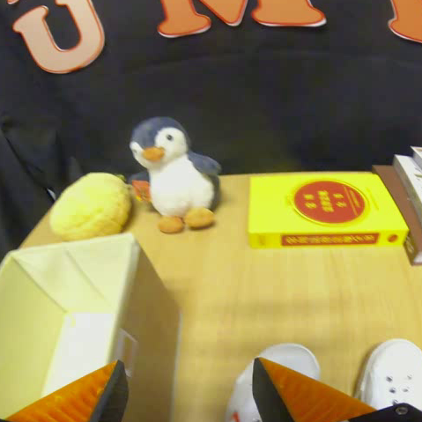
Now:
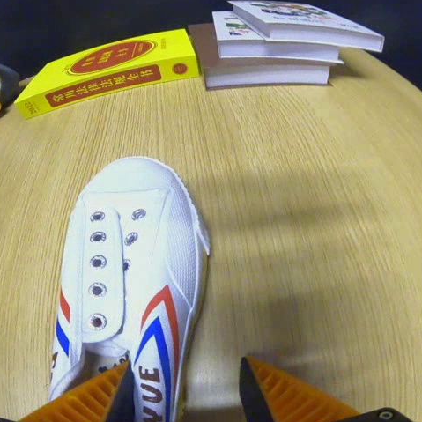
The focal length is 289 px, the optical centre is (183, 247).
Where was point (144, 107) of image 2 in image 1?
[374, 275]
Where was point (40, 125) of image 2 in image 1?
[274, 263]
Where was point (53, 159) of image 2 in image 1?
[305, 315]
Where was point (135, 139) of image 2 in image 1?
[375, 311]
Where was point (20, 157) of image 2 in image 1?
[261, 298]
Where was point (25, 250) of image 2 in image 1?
hidden
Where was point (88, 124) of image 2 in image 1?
[329, 282]
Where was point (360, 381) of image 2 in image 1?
out of view
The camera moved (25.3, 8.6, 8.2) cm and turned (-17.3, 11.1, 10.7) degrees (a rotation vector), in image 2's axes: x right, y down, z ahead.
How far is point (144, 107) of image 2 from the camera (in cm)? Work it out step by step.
Match in image 1: (374, 275)
Lens distortion: too large to triangulate
Depth ~ 32.1 cm
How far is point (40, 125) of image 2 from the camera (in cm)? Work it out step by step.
Match in image 1: (274, 263)
Lens distortion: too large to triangulate
Depth ~ 35.1 cm
